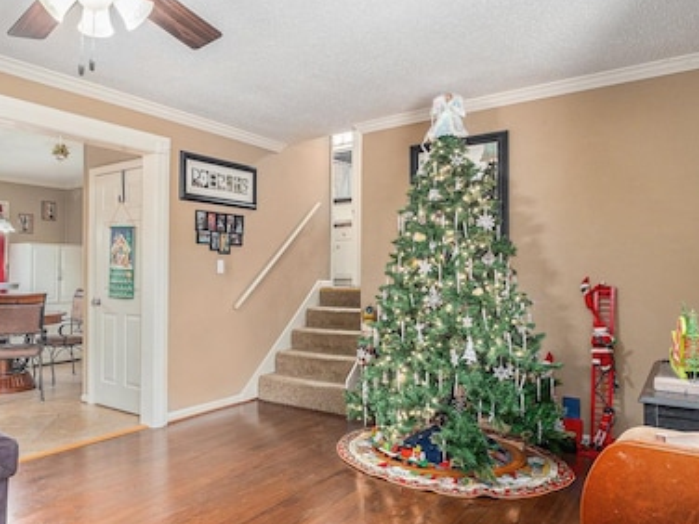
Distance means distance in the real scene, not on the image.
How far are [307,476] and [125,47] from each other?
2626 millimetres

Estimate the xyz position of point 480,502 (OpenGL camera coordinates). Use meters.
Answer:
(0.64, -1.22, -2.86)

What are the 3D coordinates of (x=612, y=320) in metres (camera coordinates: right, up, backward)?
(1.63, -0.39, -3.86)

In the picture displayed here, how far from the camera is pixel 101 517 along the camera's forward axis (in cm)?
237

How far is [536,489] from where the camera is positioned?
10.0ft

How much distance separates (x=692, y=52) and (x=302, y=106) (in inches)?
93.8

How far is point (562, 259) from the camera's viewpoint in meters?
4.10

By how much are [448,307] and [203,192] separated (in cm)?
227

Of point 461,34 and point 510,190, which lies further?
point 510,190

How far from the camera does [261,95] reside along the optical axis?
395cm

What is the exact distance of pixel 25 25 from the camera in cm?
214

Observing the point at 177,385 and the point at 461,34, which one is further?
the point at 177,385

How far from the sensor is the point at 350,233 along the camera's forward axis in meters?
6.98

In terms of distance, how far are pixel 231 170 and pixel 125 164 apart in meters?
0.90

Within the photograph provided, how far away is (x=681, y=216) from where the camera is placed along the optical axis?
3.77m

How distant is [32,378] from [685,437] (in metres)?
5.55

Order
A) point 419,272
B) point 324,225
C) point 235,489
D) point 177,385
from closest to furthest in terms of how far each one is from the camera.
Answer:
point 235,489 → point 419,272 → point 177,385 → point 324,225

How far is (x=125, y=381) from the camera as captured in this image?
4284 mm

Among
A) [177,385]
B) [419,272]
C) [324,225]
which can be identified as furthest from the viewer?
[324,225]

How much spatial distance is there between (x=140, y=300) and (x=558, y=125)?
10.8 ft

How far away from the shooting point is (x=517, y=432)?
11.5ft

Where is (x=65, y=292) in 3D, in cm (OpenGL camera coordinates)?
(-412, -44, -739)

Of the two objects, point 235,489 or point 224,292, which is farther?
point 224,292
